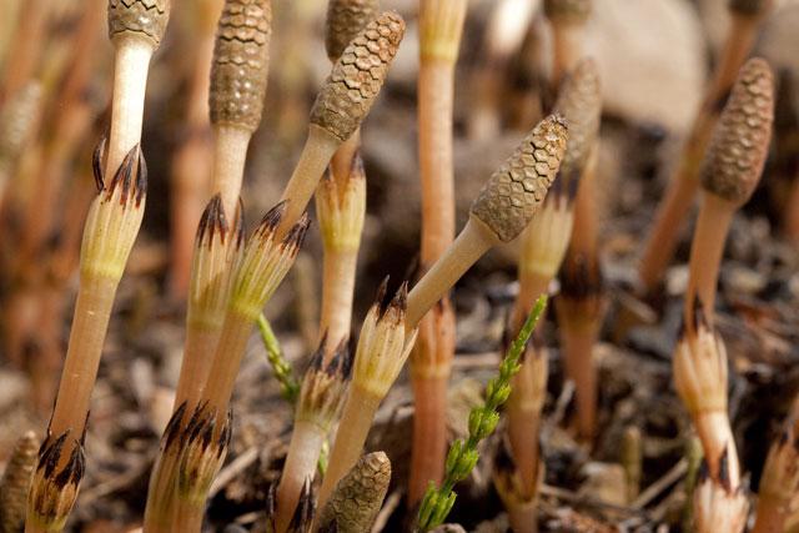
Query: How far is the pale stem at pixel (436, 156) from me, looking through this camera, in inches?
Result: 10 in.
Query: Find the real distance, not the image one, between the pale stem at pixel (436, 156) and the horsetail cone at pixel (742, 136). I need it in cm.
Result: 5 cm.
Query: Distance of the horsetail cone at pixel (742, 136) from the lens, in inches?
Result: 10 in.
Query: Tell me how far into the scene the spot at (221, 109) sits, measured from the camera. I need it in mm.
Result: 243 mm.
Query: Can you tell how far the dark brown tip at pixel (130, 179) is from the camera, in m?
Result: 0.23 m.
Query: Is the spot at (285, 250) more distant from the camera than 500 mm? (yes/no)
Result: No.
